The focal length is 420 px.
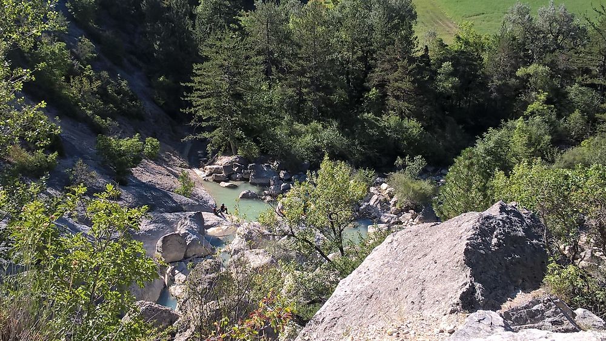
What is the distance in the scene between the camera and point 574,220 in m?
12.1

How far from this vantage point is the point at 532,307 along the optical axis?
328 inches

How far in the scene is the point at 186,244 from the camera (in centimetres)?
2189

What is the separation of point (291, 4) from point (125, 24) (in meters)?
23.0

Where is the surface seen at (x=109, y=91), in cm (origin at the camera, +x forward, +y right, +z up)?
(3959, -1826, 749)

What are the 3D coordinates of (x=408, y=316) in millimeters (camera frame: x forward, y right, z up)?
(9078, 2287, -3158)

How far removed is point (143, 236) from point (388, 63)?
31586 mm

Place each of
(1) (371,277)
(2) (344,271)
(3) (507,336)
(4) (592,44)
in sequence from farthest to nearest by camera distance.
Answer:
(4) (592,44), (2) (344,271), (1) (371,277), (3) (507,336)

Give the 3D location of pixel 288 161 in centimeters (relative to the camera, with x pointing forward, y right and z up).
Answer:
(3753, -133, 81)

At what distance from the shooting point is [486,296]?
8.90 m

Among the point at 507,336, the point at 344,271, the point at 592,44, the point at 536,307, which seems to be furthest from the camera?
the point at 592,44

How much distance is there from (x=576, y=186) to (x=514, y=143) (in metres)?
26.5

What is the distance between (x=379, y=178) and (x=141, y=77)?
2906 cm

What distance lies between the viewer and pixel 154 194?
2830cm

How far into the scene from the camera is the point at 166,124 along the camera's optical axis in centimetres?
4409

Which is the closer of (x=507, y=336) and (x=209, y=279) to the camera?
(x=507, y=336)

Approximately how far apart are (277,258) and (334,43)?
33429mm

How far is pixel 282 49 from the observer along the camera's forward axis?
47281 millimetres

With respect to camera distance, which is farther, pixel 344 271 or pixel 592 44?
pixel 592 44

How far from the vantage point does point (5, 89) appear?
9109 mm

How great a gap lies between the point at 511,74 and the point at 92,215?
51279 millimetres

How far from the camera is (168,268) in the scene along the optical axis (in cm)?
1988
